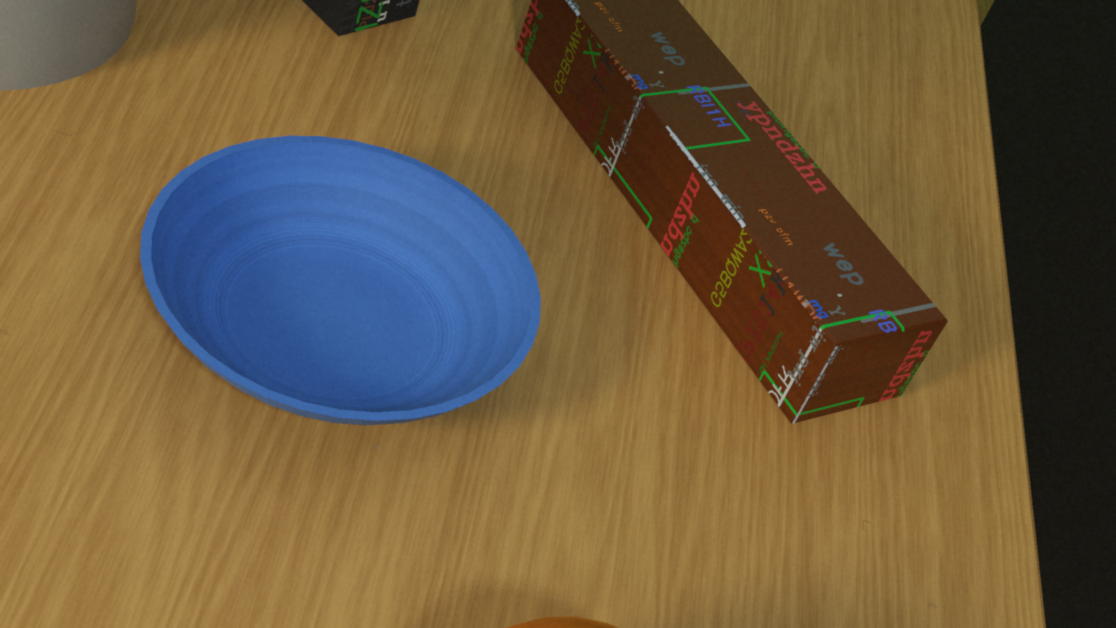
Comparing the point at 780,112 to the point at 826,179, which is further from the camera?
the point at 780,112

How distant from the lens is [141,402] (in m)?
0.47

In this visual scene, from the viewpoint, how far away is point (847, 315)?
20.48 inches

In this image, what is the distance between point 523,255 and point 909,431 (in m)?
0.14

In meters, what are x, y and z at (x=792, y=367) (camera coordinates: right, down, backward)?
(0.074, 0.017, -0.528)

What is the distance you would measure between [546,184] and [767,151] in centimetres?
7.8

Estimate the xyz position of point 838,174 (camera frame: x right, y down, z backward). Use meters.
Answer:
(0.108, -0.054, -0.641)

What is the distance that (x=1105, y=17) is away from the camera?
1385 millimetres

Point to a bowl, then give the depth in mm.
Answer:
(339,279), 517 mm

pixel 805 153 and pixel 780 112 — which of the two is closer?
pixel 805 153

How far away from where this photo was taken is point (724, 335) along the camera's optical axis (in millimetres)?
556

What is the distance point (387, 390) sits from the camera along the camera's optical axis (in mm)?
490

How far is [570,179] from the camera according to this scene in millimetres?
592

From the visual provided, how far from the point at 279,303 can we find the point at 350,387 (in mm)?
38

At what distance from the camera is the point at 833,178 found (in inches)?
25.12

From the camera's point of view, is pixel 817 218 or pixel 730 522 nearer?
pixel 730 522

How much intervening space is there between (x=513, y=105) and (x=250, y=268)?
0.472ft

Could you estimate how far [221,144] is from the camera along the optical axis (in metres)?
0.55
